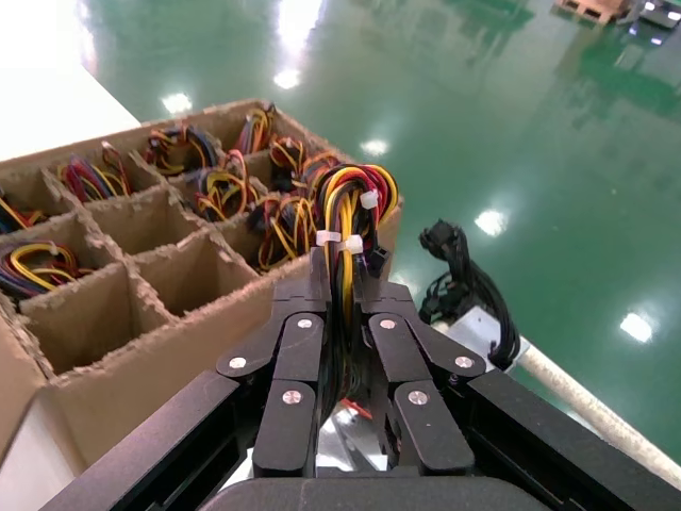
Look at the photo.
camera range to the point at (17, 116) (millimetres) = 897
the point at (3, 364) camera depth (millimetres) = 298
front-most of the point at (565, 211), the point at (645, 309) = point at (645, 309)
